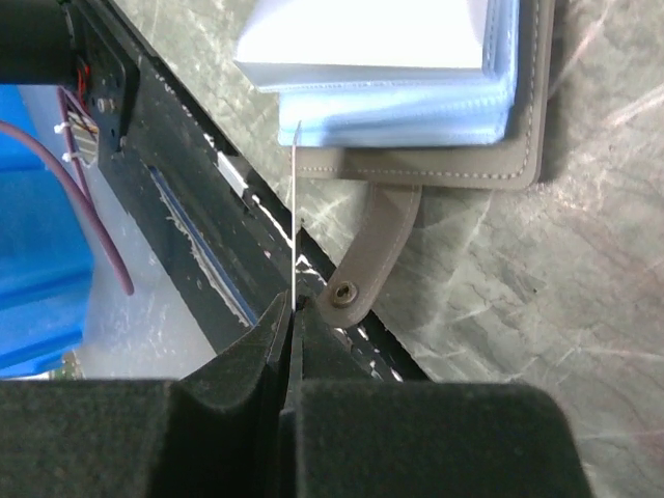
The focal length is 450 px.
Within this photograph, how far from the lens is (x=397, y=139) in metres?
0.14

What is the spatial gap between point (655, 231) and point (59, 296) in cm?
50.4

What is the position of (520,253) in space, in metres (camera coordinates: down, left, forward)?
(0.001, -0.056, 0.137)

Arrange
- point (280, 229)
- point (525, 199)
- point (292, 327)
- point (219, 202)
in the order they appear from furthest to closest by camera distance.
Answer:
point (219, 202) → point (280, 229) → point (525, 199) → point (292, 327)

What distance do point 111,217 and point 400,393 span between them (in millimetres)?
405

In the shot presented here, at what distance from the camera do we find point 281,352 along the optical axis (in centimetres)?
9.3

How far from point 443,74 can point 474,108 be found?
0.01m

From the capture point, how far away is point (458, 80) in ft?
0.39

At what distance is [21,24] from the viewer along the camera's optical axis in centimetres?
29.8

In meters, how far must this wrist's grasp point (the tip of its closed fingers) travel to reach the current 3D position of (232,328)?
0.13

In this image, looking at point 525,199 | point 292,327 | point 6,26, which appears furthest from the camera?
point 6,26

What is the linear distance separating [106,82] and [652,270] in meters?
0.33

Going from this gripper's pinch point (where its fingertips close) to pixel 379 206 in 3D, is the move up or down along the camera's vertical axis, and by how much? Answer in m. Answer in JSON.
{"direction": "up", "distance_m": 0.032}

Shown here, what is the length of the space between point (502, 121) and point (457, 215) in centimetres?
3.8

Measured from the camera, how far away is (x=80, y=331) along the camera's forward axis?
55.1cm

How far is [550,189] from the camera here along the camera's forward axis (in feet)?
0.42

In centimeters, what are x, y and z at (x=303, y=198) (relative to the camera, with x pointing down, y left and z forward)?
(-2.3, 1.3, 20.2)

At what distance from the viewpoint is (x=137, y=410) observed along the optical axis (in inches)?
1.23

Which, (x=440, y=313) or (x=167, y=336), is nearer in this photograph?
(x=440, y=313)

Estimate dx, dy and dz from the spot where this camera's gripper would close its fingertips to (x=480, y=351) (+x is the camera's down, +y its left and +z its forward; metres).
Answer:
(0.017, -0.062, 0.005)

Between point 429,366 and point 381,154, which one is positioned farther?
point 429,366

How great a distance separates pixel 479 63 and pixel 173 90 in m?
0.21

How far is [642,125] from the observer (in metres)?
0.11

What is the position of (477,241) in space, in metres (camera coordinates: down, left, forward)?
(-0.002, -0.047, 0.146)

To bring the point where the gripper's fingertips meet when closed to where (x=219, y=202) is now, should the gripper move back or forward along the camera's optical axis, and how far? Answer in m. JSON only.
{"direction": "forward", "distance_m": 0.104}

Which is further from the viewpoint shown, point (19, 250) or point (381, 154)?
point (19, 250)

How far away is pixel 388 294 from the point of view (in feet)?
0.59
